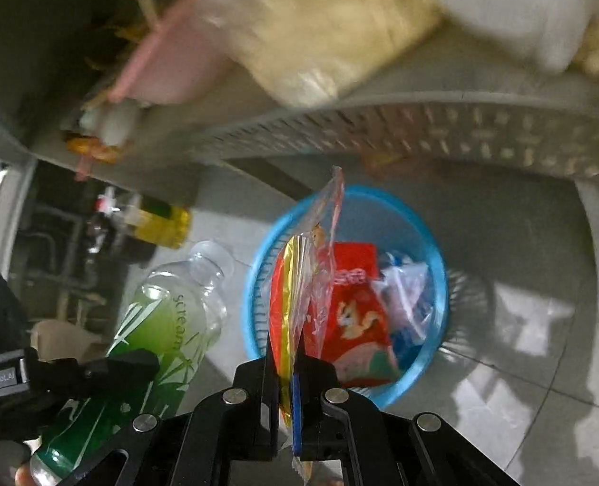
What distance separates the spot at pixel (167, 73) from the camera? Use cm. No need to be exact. 24 cm.
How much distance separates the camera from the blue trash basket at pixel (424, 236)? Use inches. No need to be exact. About 9 in from the camera.
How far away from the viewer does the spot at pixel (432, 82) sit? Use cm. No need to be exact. It's roughly 10 cm from the lens.
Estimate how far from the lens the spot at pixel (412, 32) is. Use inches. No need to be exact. Somewhere near 4 in.
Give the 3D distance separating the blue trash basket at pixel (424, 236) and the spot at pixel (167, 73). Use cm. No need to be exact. I get 29 cm.
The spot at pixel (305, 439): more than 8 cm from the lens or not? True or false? False.
